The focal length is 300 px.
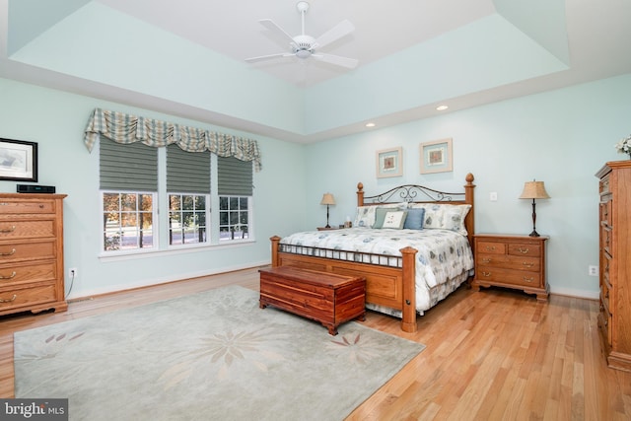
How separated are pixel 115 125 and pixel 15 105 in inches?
38.0

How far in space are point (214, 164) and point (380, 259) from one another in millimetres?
3560

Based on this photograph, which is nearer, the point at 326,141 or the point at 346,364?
the point at 346,364

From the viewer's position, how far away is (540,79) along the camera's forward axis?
11.3ft

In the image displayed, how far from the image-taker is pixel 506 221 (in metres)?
4.11

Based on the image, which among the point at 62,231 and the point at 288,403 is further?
the point at 62,231

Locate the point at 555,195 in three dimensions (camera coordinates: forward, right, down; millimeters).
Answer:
(3744, 3035, -187)

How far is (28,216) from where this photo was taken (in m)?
3.12

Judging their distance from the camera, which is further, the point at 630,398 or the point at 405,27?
the point at 405,27

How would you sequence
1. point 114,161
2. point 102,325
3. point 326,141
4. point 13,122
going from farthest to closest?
1. point 326,141
2. point 114,161
3. point 13,122
4. point 102,325

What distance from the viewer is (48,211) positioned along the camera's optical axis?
325 cm

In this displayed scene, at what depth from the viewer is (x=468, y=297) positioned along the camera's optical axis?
3662 millimetres

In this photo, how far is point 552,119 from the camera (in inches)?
149

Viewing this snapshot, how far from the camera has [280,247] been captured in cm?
402

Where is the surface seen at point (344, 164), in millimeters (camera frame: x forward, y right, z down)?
(5996, 589, -938)

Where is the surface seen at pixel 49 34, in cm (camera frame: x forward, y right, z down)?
(310, -278, -185)

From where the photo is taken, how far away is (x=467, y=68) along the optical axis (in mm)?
3807

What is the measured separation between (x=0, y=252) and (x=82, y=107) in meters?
1.97

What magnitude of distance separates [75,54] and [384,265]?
402 centimetres

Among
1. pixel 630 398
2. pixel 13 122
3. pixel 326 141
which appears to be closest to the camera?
pixel 630 398

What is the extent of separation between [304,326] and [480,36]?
3.94 m

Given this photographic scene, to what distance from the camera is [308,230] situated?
22.0ft

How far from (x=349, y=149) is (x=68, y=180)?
446 cm
